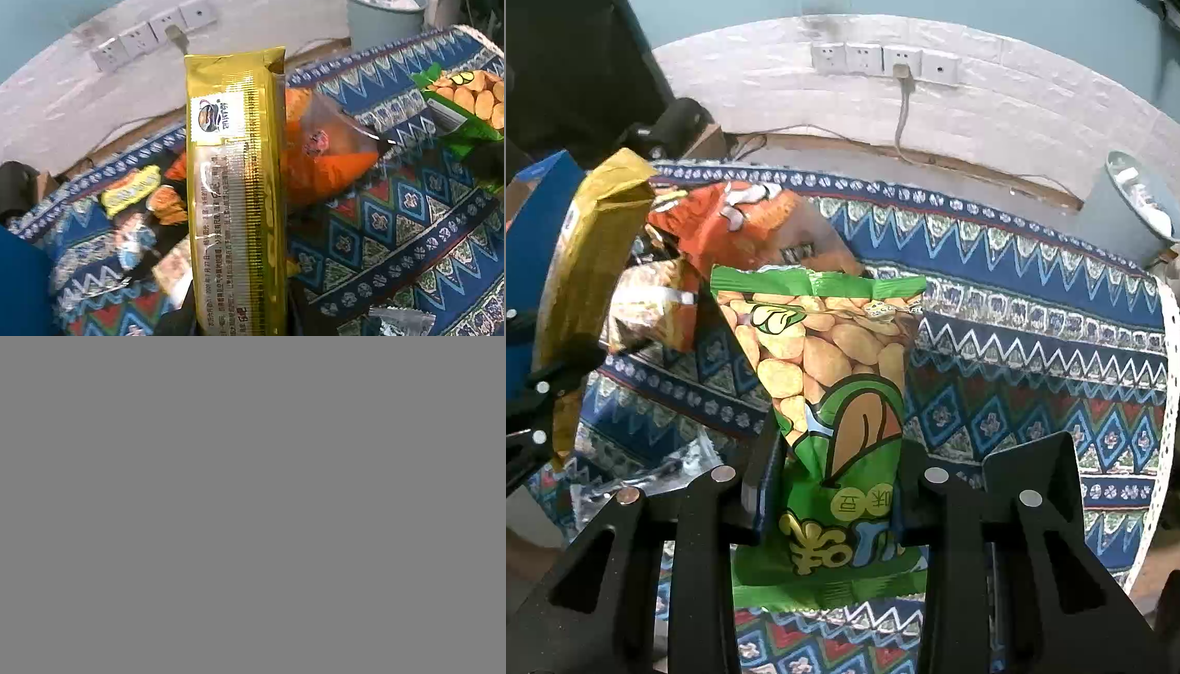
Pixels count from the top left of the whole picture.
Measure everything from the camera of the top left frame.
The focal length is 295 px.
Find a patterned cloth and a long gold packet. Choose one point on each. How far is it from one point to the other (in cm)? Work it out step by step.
Patterned cloth: pixel (461, 273), depth ~ 18.3 cm
Long gold packet: pixel (236, 225), depth ~ 9.0 cm
Difference across the image ~ 18.1 cm
Depth difference = 18.3 - 9.0 = 9.3 cm
Total distance = sqrt(difference across the image**2 + depth difference**2) = sqrt(18.1**2 + 9.3**2) = 20.3 cm
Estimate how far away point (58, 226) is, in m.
0.27
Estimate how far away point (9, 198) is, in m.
0.62
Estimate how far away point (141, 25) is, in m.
0.60
